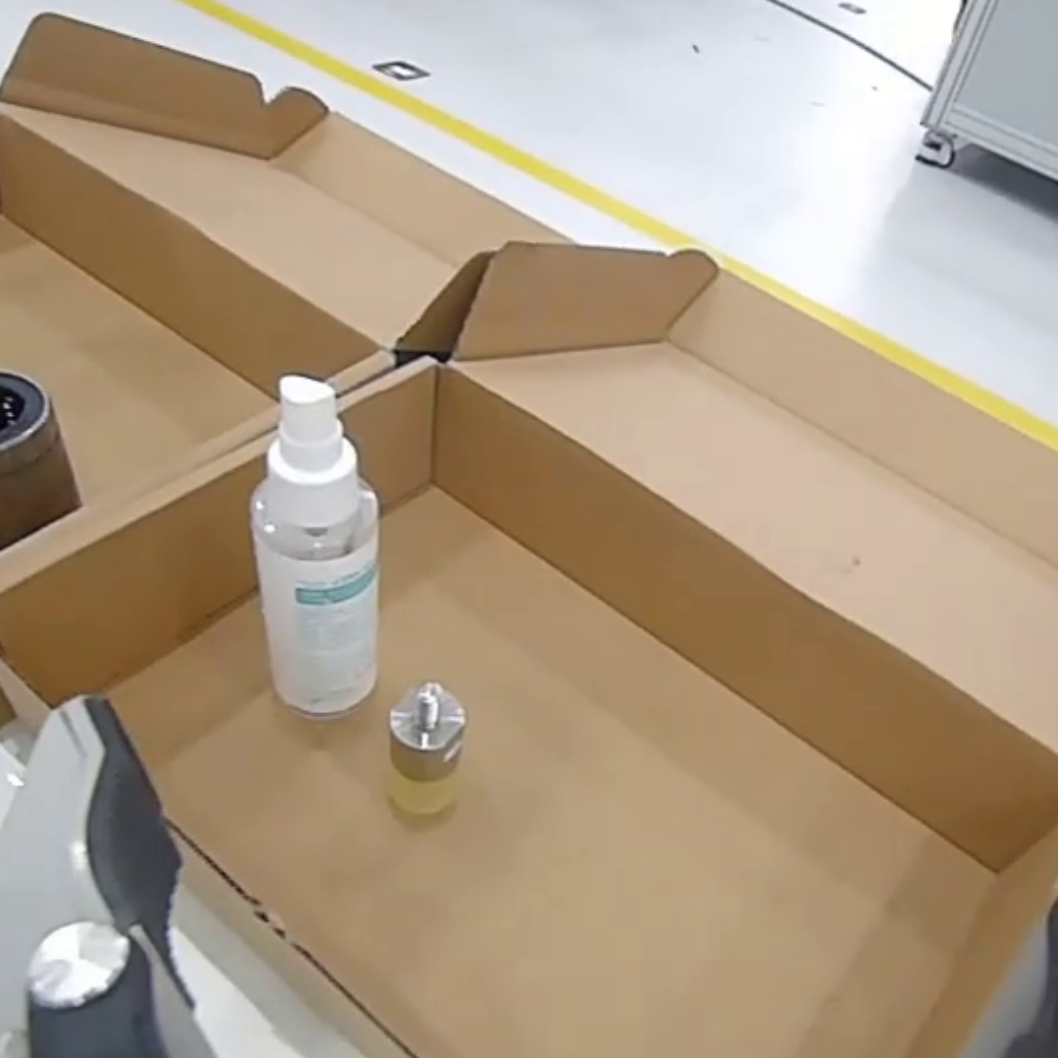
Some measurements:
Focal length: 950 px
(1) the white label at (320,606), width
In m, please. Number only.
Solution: 0.037
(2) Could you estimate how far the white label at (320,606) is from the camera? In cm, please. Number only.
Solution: 31.9
